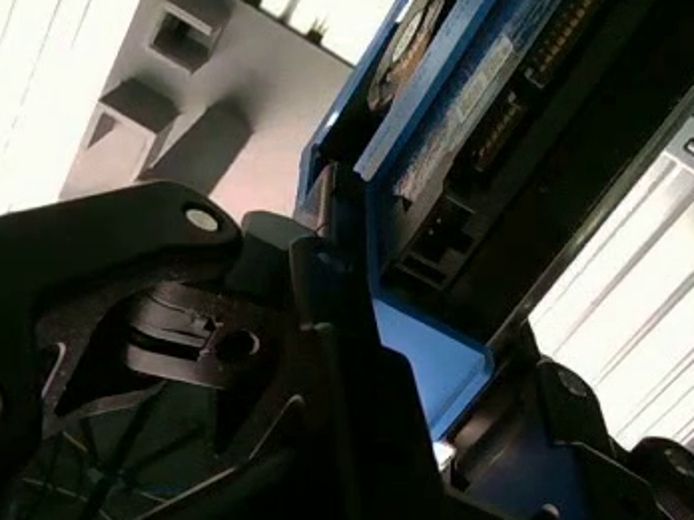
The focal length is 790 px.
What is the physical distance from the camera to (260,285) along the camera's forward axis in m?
0.114

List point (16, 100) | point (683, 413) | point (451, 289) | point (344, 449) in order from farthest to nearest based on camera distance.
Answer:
point (683, 413)
point (16, 100)
point (451, 289)
point (344, 449)

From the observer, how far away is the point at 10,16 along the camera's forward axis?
47.3cm

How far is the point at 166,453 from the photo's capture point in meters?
1.488

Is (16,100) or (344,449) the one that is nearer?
(344,449)

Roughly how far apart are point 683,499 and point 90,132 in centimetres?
40.4

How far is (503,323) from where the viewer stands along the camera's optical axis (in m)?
0.135

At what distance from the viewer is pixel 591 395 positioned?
0.419 ft

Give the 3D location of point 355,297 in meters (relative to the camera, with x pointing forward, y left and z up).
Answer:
(0.110, -0.001, -0.005)

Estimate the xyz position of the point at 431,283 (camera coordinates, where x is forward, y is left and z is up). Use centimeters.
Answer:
(13.4, -1.4, -0.4)

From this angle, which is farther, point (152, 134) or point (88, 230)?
point (152, 134)

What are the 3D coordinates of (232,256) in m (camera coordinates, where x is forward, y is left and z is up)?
(0.110, 0.016, 0.000)

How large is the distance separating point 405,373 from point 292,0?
0.391 meters

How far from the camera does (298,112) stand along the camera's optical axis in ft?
1.545

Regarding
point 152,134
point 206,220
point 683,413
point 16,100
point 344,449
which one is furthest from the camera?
point 683,413

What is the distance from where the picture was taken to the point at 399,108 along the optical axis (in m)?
0.163

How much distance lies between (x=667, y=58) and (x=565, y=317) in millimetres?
423

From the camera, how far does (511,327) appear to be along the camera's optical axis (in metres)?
0.136

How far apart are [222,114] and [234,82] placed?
20 millimetres

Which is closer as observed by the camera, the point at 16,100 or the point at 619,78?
the point at 619,78

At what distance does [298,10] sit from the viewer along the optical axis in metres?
0.453

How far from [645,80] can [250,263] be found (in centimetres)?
6.5

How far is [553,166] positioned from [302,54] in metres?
0.352
